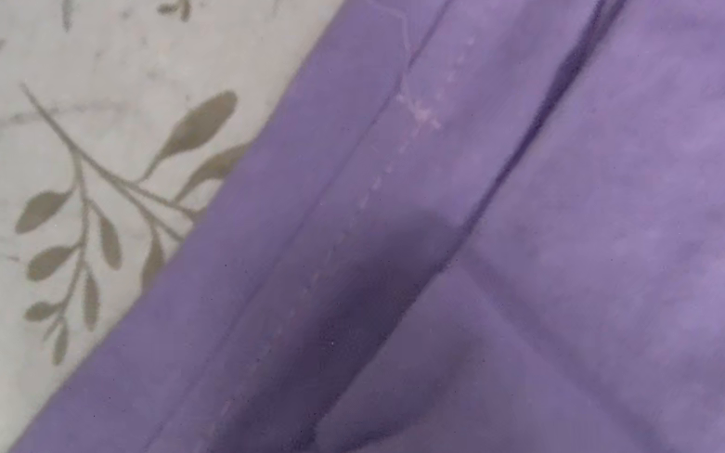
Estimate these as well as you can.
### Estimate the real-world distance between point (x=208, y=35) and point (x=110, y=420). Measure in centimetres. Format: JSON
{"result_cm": 6}

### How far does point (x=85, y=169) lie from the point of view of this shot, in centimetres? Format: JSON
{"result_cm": 10}

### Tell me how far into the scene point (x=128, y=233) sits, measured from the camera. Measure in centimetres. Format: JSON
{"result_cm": 10}

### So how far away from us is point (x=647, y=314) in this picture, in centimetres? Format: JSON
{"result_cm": 9}

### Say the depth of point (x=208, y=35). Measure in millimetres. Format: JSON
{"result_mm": 97}

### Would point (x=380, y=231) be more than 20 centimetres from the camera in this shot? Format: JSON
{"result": false}

